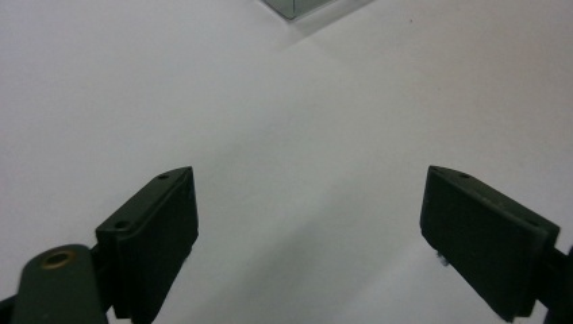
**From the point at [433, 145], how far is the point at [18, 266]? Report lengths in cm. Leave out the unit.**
23.3

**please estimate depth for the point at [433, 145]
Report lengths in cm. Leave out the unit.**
17.6

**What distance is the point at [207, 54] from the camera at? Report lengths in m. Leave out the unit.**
0.223

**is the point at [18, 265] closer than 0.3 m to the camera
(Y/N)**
Y.

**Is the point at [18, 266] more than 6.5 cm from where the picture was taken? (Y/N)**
Y.

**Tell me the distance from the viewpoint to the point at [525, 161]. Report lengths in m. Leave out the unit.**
0.168

